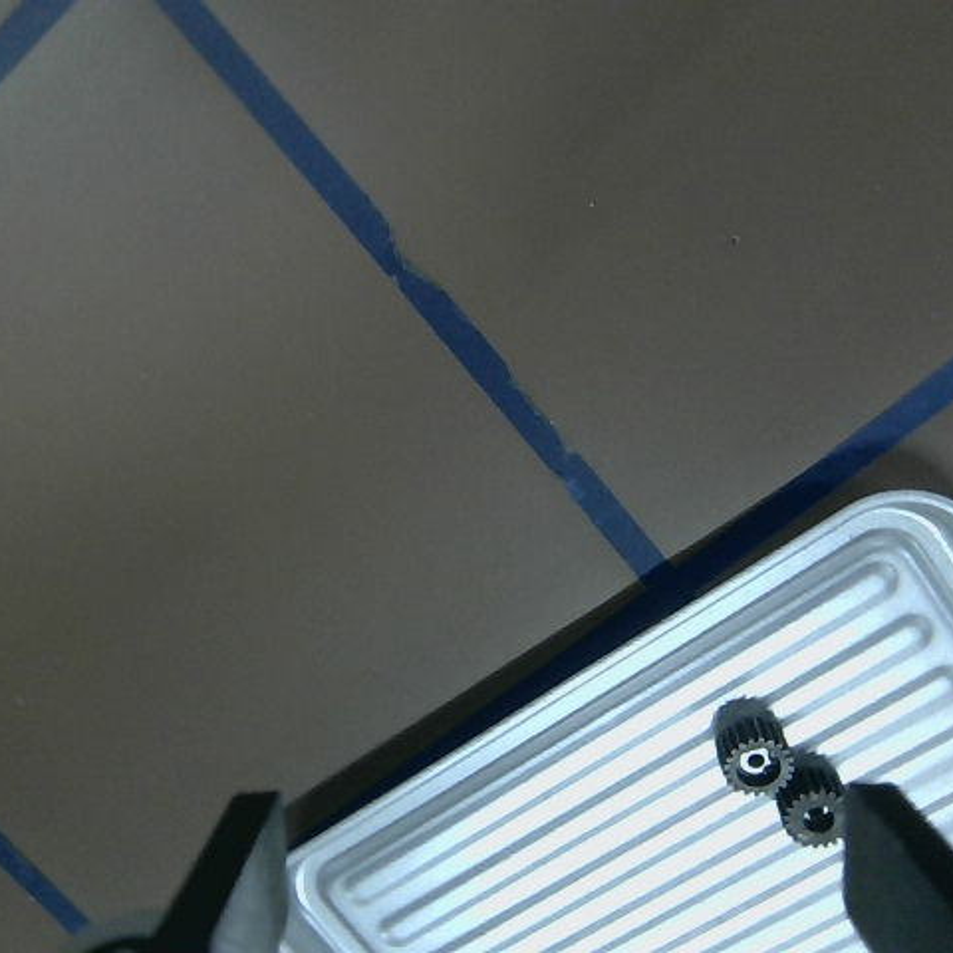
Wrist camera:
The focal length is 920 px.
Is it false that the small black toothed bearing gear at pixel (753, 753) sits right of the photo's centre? No
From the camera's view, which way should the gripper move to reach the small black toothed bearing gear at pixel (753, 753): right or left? Right
